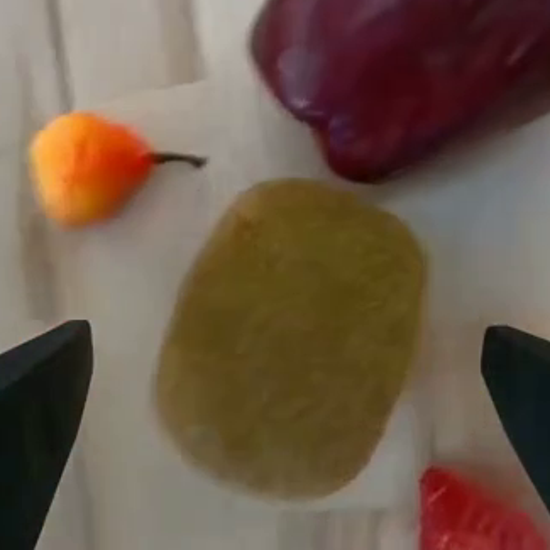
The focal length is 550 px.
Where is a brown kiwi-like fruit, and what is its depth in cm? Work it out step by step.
Pixel: (290, 334)
Opposite edges: (236, 482), (348, 191)
Apparent span = sqrt((348 - 236)**2 + (482 - 191)**2) = 312 px
Physical span ~ 6.7 cm
Distance = focal length * physical span / apparent span = 550 * 6.7 / 312 = 11.8 cm
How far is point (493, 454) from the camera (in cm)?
14.7
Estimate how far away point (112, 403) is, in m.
0.17
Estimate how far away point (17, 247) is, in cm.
17.5
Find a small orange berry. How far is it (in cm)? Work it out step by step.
Pixel: (87, 165)
Opposite edges: (82, 112), (131, 197)
Apparent span = sqrt((131 - 82)**2 + (197 - 112)**2) = 98 px
Physical span ~ 2.6 cm
Distance = focal length * physical span / apparent span = 550 * 2.6 / 98 = 14.6 cm
